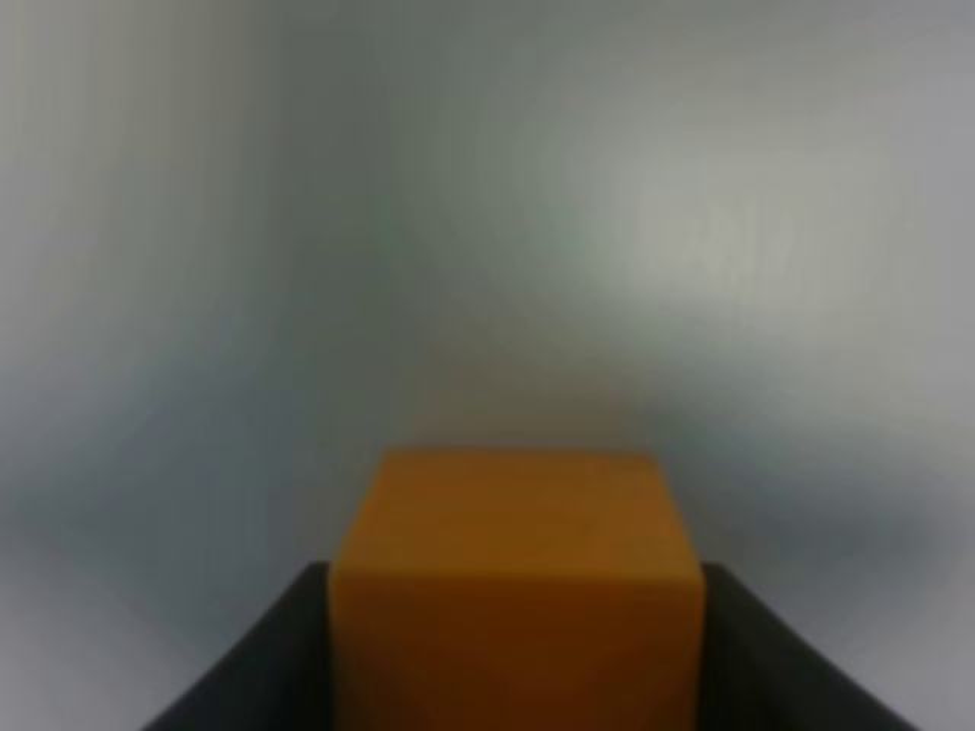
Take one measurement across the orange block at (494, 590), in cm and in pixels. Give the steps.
True size ≈ 4.0 cm
Edges: (331, 590), (704, 590)
Size in the image = 704 − 331 = 373 px
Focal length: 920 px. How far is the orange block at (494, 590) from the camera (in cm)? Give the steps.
Depth = focal length × true size / size in the image = 920 × 4.0 / 373 = 9.9 cm
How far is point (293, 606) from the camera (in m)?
0.105
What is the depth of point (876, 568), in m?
0.142
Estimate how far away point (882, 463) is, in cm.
13.7
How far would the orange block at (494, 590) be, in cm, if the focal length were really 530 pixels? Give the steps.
Depth = focal length × true size / size in the image = 530 × 4.0 / 373 = 5.7 cm
